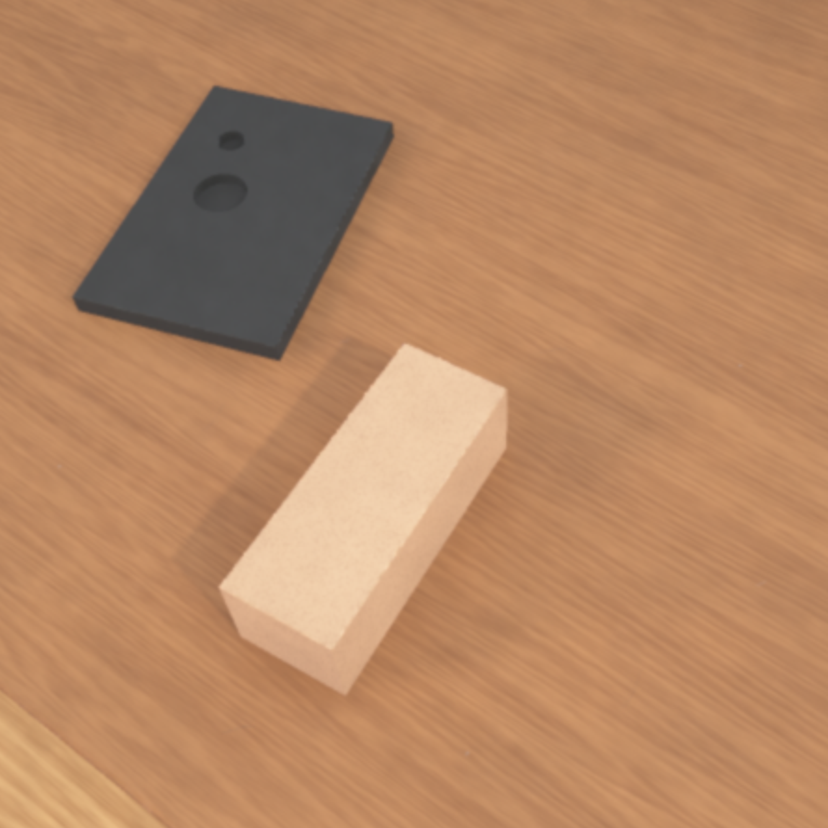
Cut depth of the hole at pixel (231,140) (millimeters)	8 mm
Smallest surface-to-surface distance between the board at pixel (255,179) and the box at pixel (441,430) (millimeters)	84 mm
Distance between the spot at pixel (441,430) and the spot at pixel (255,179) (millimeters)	264 mm
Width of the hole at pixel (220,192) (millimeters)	35 mm
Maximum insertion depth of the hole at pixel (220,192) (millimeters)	8 mm
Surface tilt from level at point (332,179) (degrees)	0 deg
